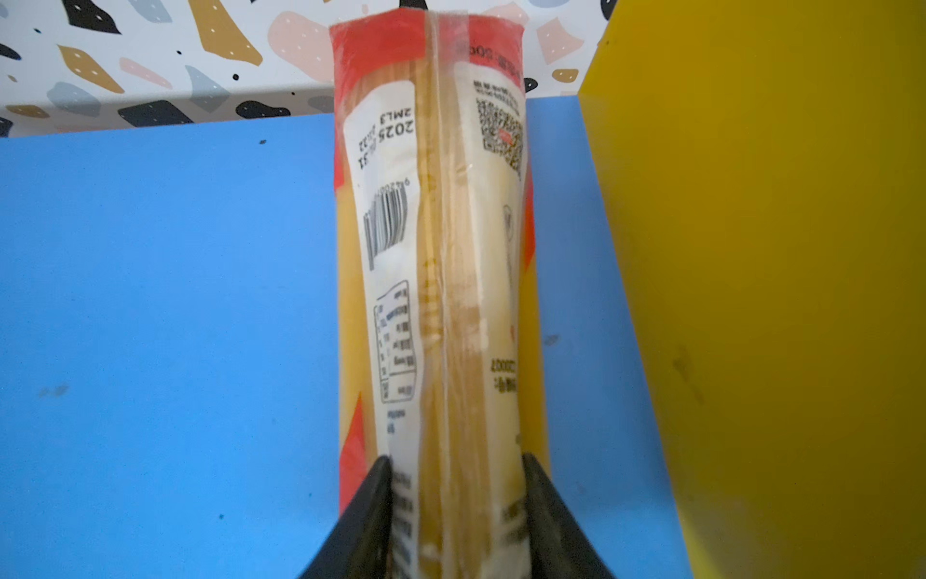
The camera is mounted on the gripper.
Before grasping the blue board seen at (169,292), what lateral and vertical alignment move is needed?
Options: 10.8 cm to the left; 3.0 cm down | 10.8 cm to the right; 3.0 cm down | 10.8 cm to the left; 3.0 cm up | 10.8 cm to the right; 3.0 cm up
10.8 cm to the left; 3.0 cm up
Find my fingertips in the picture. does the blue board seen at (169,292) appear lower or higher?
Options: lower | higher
higher
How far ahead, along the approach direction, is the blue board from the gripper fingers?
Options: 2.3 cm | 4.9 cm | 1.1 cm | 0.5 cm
4.9 cm
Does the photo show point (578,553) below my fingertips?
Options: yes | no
yes
